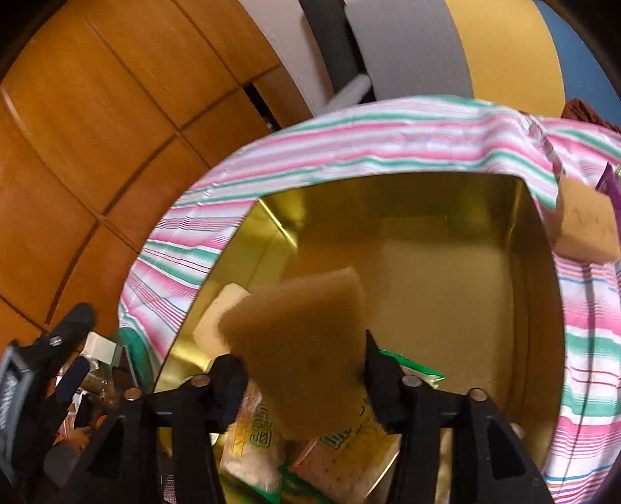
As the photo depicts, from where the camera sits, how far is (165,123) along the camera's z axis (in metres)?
0.578

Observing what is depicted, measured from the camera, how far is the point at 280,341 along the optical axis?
8.2cm

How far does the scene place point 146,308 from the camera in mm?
339

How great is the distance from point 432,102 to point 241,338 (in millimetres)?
420

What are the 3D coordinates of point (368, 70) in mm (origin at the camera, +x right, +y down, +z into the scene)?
(230, -728, 614)

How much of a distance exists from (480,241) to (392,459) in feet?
0.573

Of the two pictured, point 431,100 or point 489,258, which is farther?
point 431,100

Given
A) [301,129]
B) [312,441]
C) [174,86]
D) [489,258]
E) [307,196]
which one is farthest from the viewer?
[174,86]

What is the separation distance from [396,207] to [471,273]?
9.2 centimetres

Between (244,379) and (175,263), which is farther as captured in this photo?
(175,263)

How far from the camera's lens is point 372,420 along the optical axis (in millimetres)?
109

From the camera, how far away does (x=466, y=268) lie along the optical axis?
0.156 metres

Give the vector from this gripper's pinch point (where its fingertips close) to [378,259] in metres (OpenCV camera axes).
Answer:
(0.063, -0.046, 0.070)

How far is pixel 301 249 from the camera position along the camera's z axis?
0.253 m

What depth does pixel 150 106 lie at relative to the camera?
513 millimetres

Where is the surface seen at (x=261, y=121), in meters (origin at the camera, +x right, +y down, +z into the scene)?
(-0.196, -0.671, 0.904)

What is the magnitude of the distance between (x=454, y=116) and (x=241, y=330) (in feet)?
1.298

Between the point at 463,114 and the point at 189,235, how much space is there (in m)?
0.530

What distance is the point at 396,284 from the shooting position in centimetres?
17.9

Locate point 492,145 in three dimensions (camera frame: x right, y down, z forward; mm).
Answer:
(210, -140, 176)

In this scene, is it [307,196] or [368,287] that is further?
[307,196]

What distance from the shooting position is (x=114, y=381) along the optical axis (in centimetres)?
29.4

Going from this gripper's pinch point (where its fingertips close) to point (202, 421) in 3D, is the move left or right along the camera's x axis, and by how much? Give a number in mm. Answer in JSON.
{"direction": "left", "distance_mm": 31}

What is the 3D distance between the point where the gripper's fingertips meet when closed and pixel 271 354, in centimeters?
4.9

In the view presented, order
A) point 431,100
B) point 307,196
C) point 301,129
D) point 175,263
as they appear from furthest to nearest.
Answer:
1. point 301,129
2. point 175,263
3. point 431,100
4. point 307,196

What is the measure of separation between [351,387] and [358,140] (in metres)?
0.354

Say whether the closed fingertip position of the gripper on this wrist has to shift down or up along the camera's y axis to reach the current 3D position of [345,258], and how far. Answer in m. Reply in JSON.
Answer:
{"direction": "up", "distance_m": 0.048}
